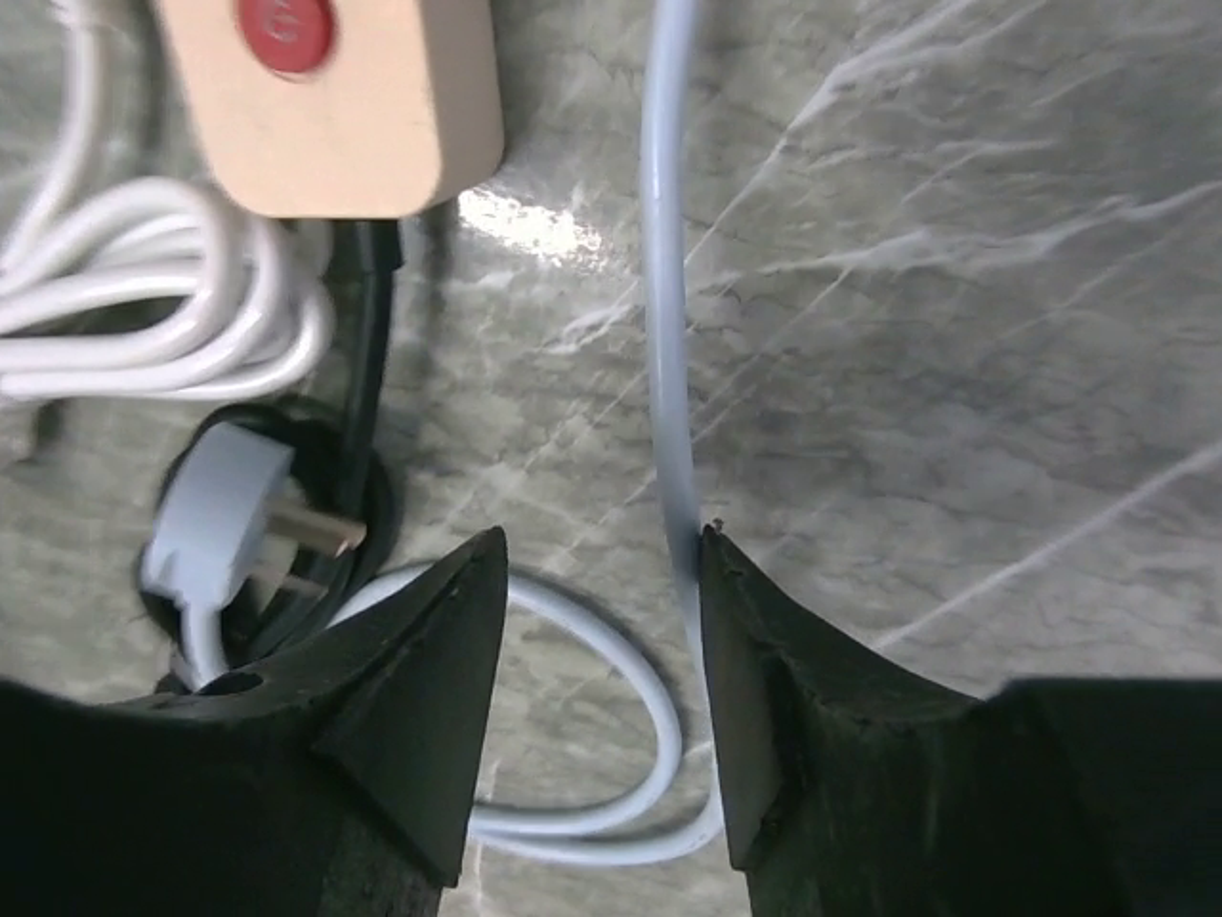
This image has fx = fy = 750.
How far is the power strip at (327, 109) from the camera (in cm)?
12.7
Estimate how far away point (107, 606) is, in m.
0.253
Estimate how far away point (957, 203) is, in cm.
13.7
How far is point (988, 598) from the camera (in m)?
0.180
